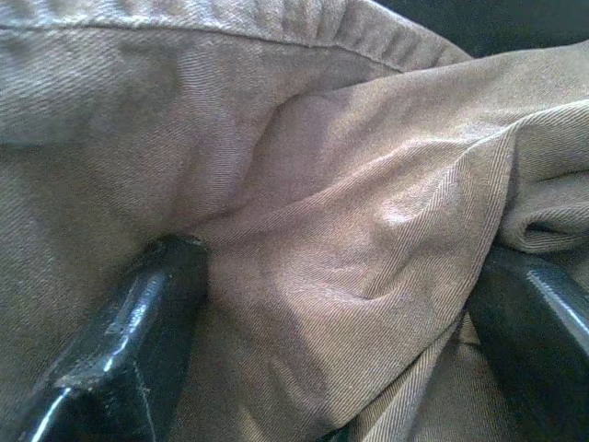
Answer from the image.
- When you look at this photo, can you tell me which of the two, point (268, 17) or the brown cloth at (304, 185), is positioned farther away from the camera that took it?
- The farther one is the brown cloth at (304, 185).
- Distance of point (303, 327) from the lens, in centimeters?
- It's 8.5 cm away.
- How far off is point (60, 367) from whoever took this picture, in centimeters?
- Around 5.4 cm.
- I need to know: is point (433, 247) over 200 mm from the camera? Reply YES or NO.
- NO
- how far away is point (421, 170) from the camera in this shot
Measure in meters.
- 0.096 m from the camera.
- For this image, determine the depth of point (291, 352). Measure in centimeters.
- About 8.6 cm.
